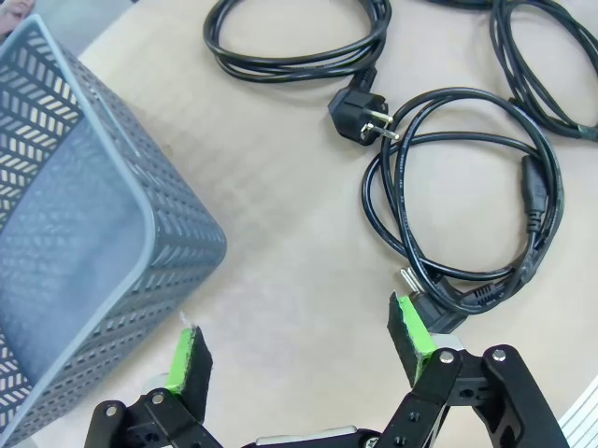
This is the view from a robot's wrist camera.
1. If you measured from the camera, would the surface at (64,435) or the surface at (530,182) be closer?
Comparing the surface at (64,435) with the surface at (530,182), the nearer to the camera is the surface at (530,182).
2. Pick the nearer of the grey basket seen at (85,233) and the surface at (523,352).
Of the grey basket seen at (85,233) and the surface at (523,352), nearest the camera position is the surface at (523,352).
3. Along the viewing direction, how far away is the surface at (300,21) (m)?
The distance from the camera to the surface at (300,21) is 0.257 m.
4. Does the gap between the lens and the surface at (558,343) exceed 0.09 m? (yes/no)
Yes.
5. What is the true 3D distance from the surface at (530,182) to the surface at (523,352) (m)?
Straight-line distance, the surface at (530,182) to the surface at (523,352): 0.135 m.
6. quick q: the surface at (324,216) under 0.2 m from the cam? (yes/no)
No.
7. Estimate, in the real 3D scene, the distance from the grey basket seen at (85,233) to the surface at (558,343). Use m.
The grey basket seen at (85,233) and the surface at (558,343) sit about 0.419 m from each other.
